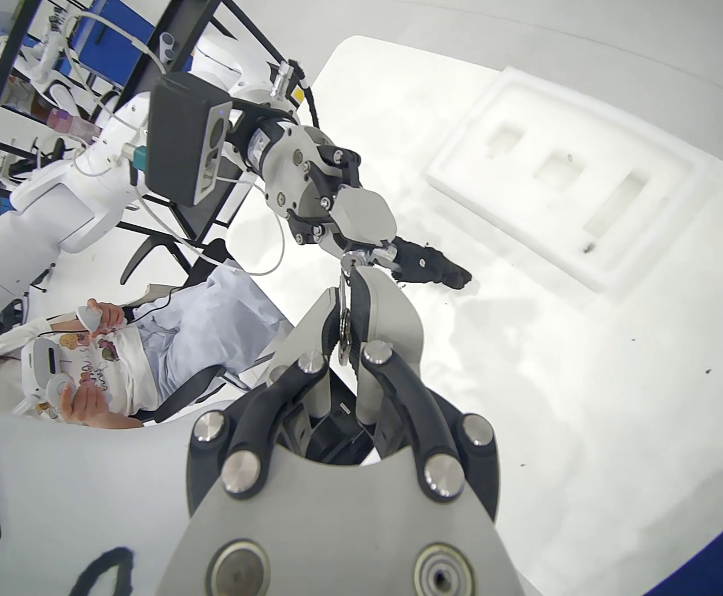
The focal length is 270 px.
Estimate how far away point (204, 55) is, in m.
0.244
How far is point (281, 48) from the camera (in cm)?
153.5
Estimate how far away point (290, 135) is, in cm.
21.1
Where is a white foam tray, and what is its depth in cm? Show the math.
Position in the image: (588, 185)
Opposite edges: (525, 243), (613, 107)
Size in the image = sqrt((613 - 525)^2 + (243 - 107)^2) = 162 px
Physical size ≈ 22.1 cm
Depth = focal length * physical size / size in the image = 270 * 22.1 / 162 = 36.8 cm
